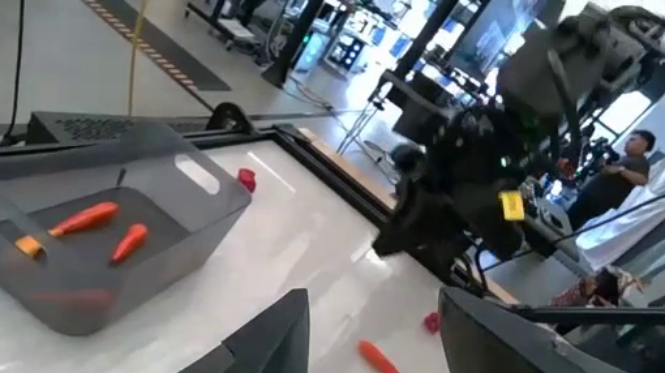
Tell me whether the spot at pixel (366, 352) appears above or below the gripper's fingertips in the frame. below
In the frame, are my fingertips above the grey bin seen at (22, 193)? no
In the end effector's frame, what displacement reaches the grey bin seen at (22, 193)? 10.8 inches to the left, 1.2 inches down, 9.8 inches forward
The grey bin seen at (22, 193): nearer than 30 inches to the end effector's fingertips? yes
